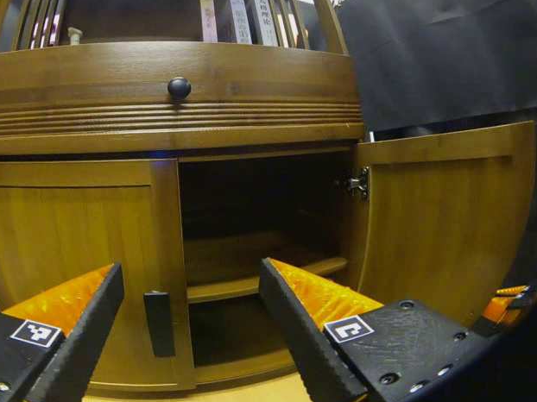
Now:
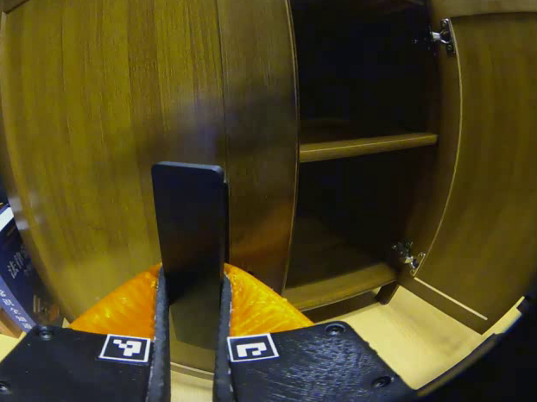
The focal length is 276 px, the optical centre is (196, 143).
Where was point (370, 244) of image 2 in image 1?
hidden
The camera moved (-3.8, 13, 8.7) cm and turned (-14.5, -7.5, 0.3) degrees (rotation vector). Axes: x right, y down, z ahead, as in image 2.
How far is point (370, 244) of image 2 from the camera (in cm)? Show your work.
Match in image 1: hidden, so can't triangulate
Estimated depth ≈ 43.7 cm
